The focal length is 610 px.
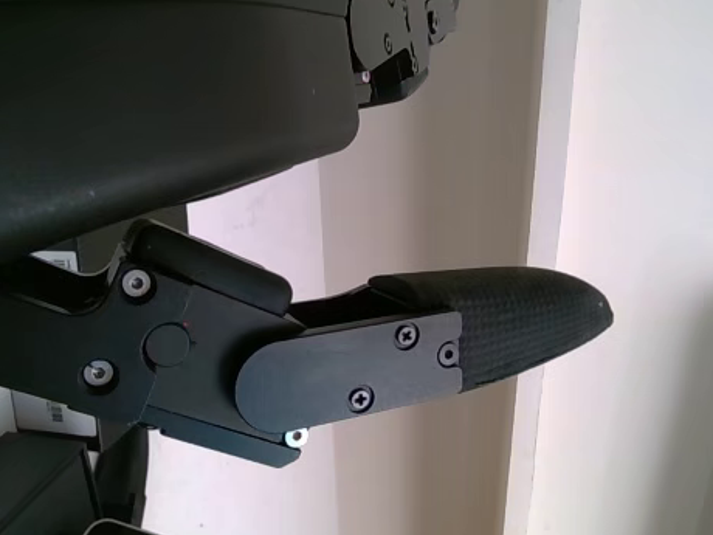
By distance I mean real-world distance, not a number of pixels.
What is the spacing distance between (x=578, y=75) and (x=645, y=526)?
0.587 ft

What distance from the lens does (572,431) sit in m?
0.24

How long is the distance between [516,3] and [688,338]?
131mm

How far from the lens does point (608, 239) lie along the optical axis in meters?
0.22

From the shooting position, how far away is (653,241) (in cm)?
21.6

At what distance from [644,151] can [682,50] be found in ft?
0.10

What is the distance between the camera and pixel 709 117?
202mm

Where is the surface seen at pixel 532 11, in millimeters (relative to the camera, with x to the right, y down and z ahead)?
(56, -82, 201)

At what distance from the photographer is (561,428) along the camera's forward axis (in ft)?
0.80

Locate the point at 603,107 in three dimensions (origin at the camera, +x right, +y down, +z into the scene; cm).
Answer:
(8.0, -5.2, 20.6)

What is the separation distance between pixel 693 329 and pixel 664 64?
92 mm

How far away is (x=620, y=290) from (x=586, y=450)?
2.67 inches

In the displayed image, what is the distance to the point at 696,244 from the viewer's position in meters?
0.21

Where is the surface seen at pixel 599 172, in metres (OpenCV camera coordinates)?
(0.081, -0.032, 0.213)

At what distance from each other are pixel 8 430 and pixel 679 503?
24.4 centimetres

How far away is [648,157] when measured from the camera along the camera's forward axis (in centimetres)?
20.8

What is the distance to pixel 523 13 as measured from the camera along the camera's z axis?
202mm

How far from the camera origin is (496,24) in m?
0.21
